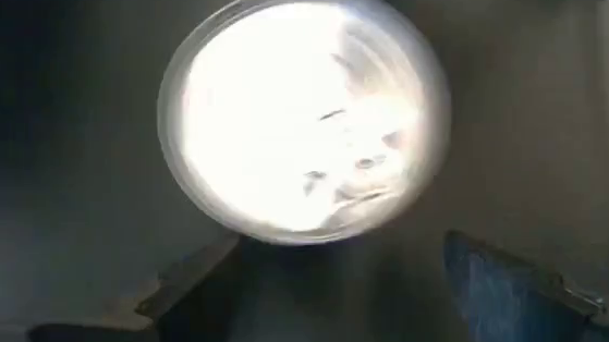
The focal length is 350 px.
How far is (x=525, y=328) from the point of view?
6.8cm

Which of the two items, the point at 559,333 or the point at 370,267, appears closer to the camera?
the point at 559,333

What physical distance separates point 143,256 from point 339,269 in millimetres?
72

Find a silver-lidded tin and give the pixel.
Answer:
(303, 114)

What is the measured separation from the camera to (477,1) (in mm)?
159

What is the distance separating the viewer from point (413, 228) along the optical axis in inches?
5.30

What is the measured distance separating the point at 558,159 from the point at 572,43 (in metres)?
0.057

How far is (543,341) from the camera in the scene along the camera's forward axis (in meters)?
0.064

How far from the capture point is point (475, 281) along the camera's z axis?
0.282 ft

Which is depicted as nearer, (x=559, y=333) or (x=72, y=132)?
(x=559, y=333)

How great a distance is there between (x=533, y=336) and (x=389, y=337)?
0.068 meters

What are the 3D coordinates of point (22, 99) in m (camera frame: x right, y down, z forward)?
(-0.111, -0.028, 0.141)

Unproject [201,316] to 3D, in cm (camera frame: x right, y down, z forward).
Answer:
(-2.1, 3.0, 7.2)

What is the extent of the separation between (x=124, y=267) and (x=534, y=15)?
0.203 metres

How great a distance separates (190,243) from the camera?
0.131 meters

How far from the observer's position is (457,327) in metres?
0.128

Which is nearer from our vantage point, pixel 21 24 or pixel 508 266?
pixel 508 266

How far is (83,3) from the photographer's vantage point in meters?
0.151
